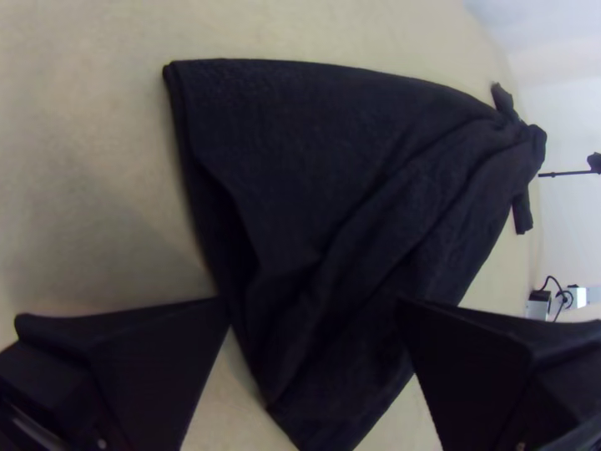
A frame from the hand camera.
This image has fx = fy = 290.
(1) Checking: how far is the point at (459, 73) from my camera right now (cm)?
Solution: ~25.0 centimetres.
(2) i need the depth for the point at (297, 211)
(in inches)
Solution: ~4.5 inches.
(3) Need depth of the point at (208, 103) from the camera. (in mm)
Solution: ~98 millimetres.
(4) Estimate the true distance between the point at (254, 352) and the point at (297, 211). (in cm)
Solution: ~6.1 centimetres.
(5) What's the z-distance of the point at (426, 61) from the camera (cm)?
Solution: ~20.4 centimetres.
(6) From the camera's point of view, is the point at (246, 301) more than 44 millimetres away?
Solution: Yes.
